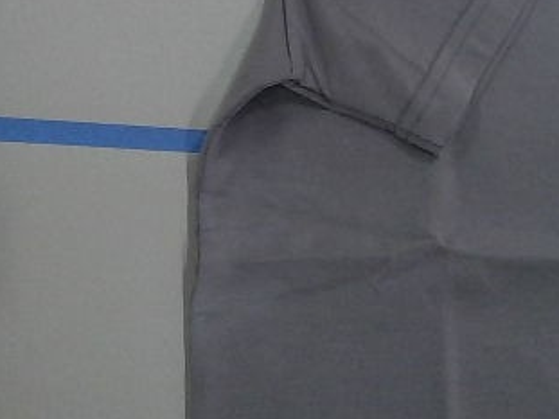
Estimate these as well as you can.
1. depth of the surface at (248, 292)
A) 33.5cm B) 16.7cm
A
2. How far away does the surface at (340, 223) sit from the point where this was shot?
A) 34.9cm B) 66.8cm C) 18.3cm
A
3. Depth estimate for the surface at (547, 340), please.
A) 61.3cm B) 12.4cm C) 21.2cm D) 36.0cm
D
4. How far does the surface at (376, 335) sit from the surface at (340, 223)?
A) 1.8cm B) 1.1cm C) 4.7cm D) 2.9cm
C
